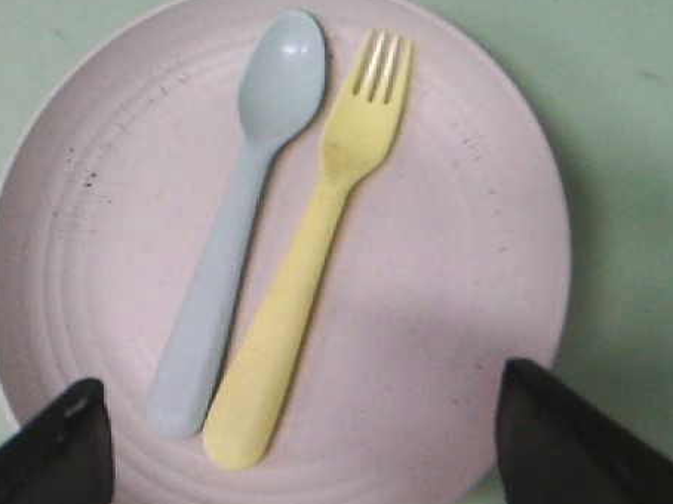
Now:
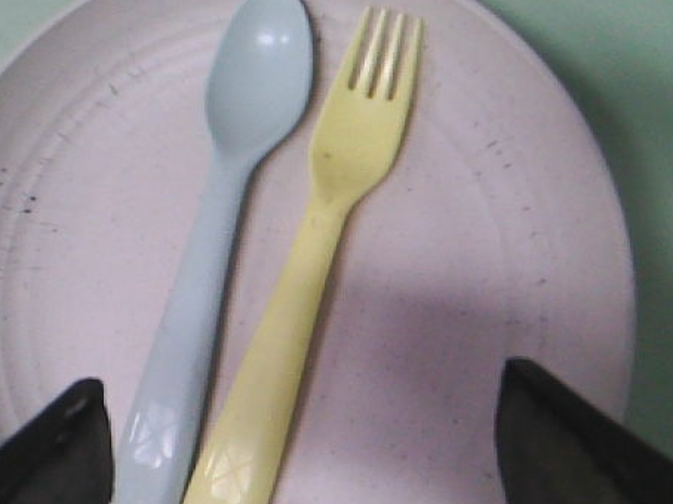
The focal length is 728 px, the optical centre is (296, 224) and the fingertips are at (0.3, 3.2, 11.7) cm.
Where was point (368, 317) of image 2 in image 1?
[362, 276]
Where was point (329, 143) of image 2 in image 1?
[336, 136]
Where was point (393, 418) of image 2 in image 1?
[380, 357]
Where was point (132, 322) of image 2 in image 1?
[170, 276]
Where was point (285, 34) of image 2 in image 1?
[304, 50]
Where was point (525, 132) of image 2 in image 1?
[492, 131]
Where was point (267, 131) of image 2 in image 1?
[287, 125]
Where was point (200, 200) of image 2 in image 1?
[229, 180]
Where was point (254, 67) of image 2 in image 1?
[277, 75]
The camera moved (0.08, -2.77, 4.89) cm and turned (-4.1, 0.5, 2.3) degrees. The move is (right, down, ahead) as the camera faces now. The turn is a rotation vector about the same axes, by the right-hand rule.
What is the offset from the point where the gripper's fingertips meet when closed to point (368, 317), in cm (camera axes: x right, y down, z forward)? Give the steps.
Match in image 1: (362, 276)
Lens distortion: small
Corrected for the turn = (362, 276) rotated by (4.1, -0.5, -2.3) degrees = (356, 221)
Disparity in y = 221 - 317 = -96 px
Pixels from centre = 221 - 224 = -3 px
Depth = (focal length * move down - pixels from centre * move ahead) / disparity = (728 * (-2.77) - (-3) * 4.89) / (-96) = (-2016.56 - (-14.67)) / (-96) = -2001.89 / (-96) = 20.9 cm
Right of the camera = (x - centre x) * depth / focal length = (368 - 296) * 20.9 / 728 = 2.1 cm
Down from the camera = (y - centre y) * depth / focal length = (317 - 224) * 20.9 / 728 = 2.7 cm
Offset = (right, down, depth) - fingertips = (2.1, 2.7, 20.9) - (0.3, 3.2, 11.7) = (1.8, -0.5, 9.2) cm
Is that point where the fingertips would close? no
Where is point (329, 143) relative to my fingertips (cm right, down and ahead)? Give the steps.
Match in image 1: (336, 136)
Lens distortion: small
Corrected for the turn = (336, 136) rotated by (4.1, -0.5, -2.3) degrees = (325, 81)
Disparity in y = 81 - 143 = -62 px
Pixels from centre = 81 - 224 = -143 px
Depth = (focal length * move down - pixels from centre * move ahead) / disparity = (728 * (-2.77) - (-143) * 4.89) / (-62) = (-2016.56 - (-699.27)) / (-62) = -1317.29 / (-62) = 21.2 cm
Right of the camera = (x - centre x) * depth / focal length = (329 - 296) * 21.2 / 728 = 1.0 cm
Down from the camera = (y - centre y) * depth / focal length = (143 - 224) * 21.2 / 728 = -2.4 cm
Offset = (right, down, depth) - fingertips = (1.0, -2.4, 21.2) - (0.3, 3.2, 11.7) = (0.7, -5.6, 9.5) cm
Is that point where the fingertips would close? no
